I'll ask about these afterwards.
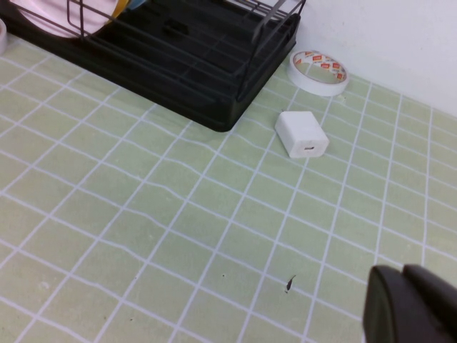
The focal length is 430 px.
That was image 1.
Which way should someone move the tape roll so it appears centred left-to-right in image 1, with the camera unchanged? left
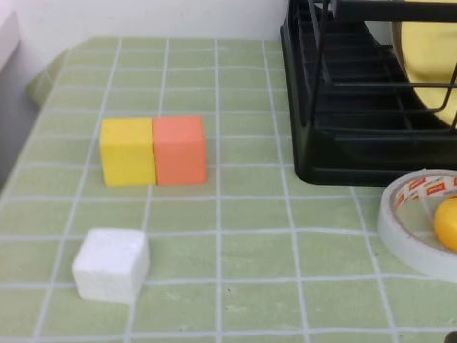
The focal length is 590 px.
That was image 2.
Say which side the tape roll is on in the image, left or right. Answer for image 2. right
